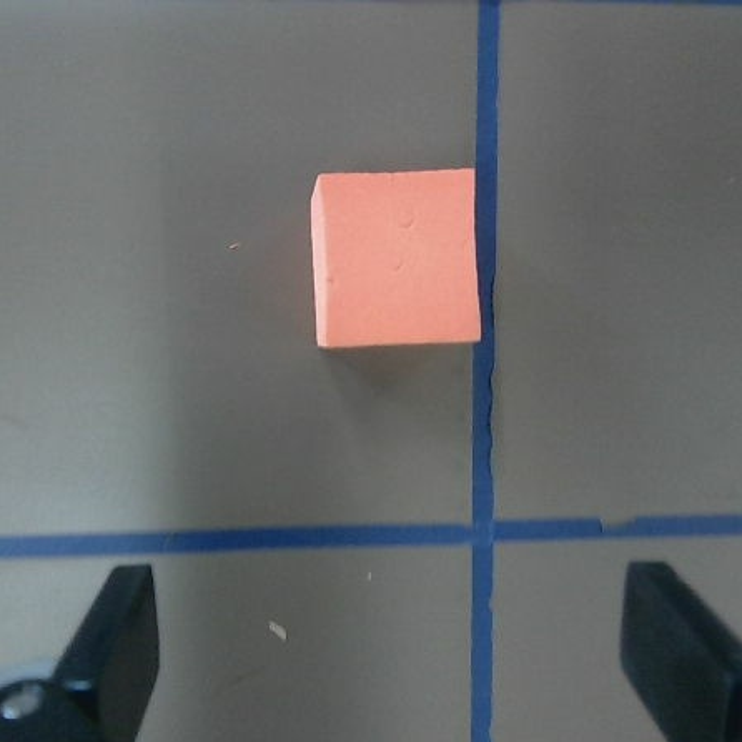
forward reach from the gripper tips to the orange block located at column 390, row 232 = 14 centimeters.
